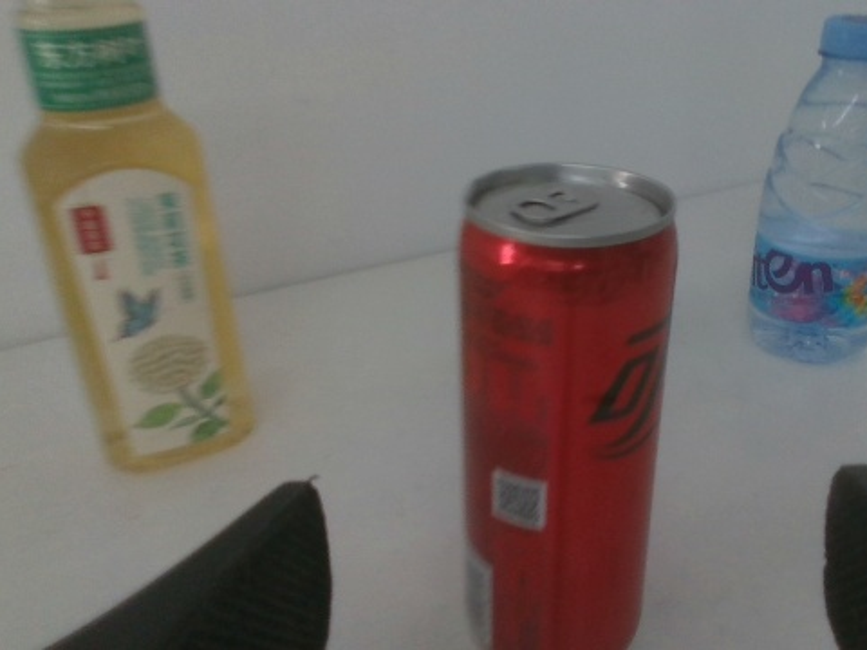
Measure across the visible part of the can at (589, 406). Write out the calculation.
Physical size ≈ 5.2 cm
Edge pixels: (465, 406), (660, 406)
Size in the image = 660 - 465 = 195 px
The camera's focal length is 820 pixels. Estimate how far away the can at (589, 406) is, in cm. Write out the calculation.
Distance = focal length * physical size / size in the image = 820 * 5.2 / 195 = 21.9 cm
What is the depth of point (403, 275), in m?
0.533
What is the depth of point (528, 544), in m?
0.223
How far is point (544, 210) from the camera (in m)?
0.200
